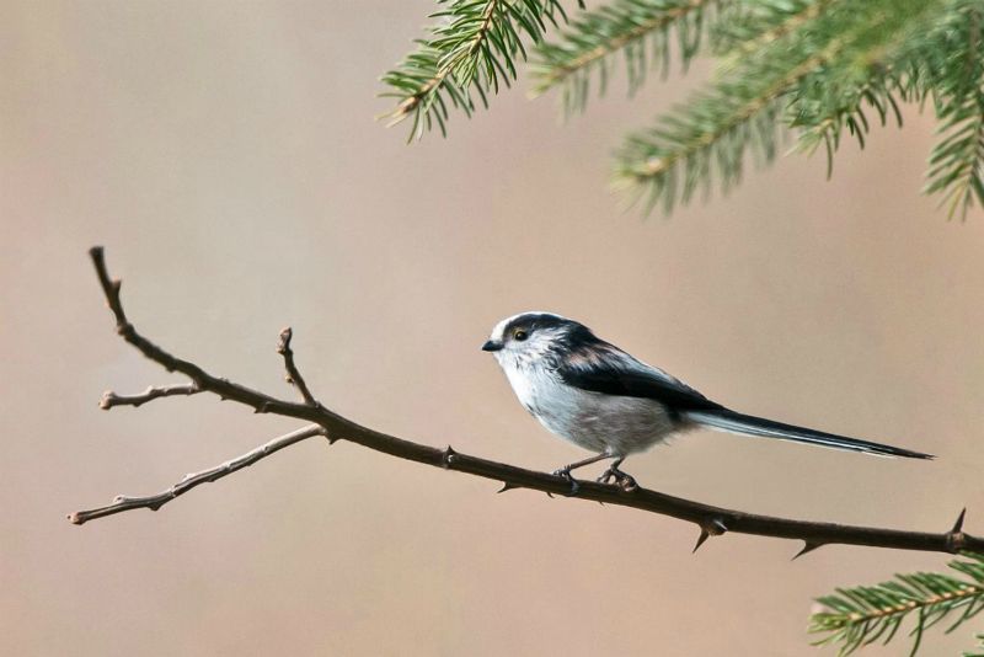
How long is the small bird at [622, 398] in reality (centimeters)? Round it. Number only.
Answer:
14
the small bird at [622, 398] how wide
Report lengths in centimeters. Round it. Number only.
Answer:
4
